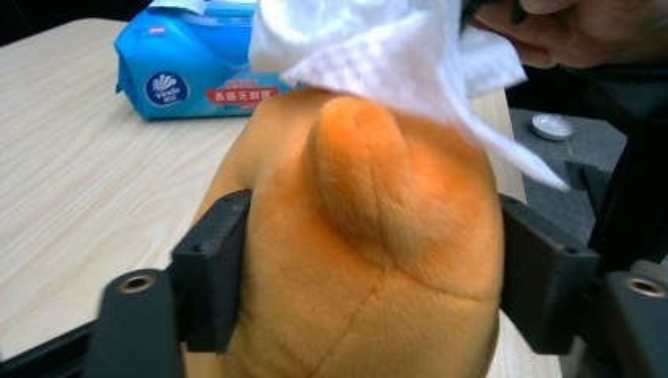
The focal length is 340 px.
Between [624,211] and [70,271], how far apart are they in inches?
18.49

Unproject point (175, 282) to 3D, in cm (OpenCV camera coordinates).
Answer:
(-3.0, 1.8, 6.5)

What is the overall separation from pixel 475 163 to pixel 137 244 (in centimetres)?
20.3

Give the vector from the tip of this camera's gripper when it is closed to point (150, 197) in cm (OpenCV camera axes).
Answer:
(-13.7, -0.2, 12.4)

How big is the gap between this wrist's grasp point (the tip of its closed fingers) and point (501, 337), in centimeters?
11.5

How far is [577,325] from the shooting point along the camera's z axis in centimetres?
6.9

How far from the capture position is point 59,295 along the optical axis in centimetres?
18.2

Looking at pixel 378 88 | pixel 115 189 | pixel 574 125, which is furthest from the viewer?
pixel 574 125

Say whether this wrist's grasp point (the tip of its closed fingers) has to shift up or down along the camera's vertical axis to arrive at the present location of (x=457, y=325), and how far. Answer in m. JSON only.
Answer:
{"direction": "down", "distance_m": 0.019}

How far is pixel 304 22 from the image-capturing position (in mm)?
98

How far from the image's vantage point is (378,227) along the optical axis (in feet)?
0.221

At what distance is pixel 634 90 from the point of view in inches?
11.16

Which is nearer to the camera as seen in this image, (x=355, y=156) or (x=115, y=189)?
(x=355, y=156)

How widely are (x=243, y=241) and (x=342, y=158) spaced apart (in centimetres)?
3.2

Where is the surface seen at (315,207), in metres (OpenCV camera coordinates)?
(-0.004, 0.004, 0.073)

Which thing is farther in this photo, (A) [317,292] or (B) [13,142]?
(B) [13,142]

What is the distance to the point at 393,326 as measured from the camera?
0.067m

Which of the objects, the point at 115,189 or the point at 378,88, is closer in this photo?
the point at 378,88

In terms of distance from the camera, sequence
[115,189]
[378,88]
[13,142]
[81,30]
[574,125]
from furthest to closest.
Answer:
[574,125] > [81,30] > [13,142] > [115,189] > [378,88]

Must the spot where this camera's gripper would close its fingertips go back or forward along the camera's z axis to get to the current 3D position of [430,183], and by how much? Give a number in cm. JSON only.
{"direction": "back", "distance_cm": 4.2}

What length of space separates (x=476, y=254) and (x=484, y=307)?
0.011 m

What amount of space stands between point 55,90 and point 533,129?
160.9cm

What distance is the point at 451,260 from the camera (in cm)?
6.9

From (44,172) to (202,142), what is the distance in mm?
114

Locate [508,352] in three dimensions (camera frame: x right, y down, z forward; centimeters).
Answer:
(8.5, 8.0, 16.6)

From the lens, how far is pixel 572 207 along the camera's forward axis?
3.759 feet

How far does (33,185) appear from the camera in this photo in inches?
9.59
